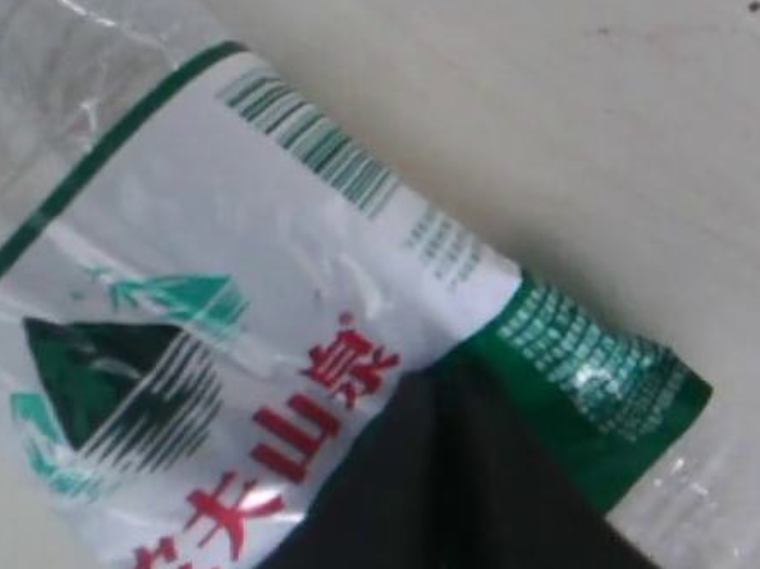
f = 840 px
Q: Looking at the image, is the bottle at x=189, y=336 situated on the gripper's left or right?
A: left
